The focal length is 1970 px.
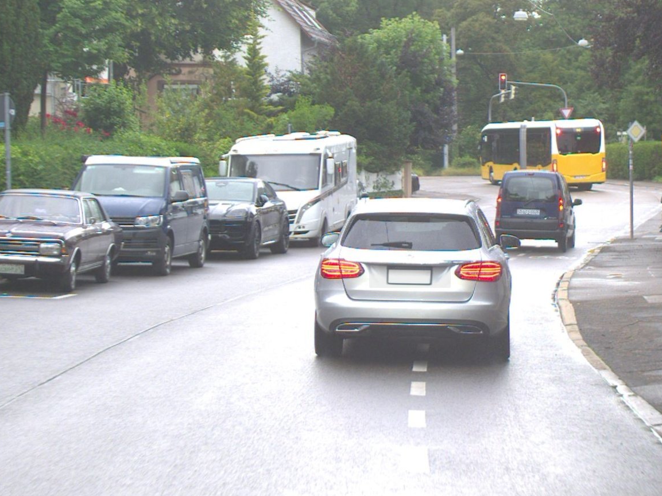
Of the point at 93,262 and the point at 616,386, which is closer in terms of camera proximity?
the point at 616,386

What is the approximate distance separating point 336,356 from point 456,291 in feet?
4.36

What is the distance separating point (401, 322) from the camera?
16.5 metres

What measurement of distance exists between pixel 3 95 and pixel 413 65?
3931 cm

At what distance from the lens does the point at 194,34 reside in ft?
212

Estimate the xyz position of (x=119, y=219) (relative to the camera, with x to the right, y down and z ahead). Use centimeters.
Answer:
(-323, -44, 3002)

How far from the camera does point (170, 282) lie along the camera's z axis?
31.3 metres

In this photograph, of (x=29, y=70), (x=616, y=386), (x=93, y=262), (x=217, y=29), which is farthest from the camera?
(x=217, y=29)

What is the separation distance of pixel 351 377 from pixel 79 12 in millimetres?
26468

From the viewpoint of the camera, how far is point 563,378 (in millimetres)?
16787

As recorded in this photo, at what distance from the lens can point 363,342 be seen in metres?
16.6

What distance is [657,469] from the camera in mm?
11332

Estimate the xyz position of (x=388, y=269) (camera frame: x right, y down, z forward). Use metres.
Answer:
(0.48, 0.18, 16.61)

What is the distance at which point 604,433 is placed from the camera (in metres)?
13.0

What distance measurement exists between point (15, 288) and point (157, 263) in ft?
15.0

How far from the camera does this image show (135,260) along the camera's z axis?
32.2 metres

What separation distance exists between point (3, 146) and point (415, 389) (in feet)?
82.3

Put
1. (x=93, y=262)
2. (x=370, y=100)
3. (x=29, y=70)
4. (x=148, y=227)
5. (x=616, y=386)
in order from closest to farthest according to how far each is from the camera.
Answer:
(x=616, y=386)
(x=93, y=262)
(x=148, y=227)
(x=29, y=70)
(x=370, y=100)

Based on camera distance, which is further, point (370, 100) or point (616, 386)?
point (370, 100)

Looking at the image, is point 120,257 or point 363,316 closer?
point 363,316

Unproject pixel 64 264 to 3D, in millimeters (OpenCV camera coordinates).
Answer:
(-3697, 229, 27236)

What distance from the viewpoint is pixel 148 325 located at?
2193 cm

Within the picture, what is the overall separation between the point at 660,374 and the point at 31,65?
25190mm
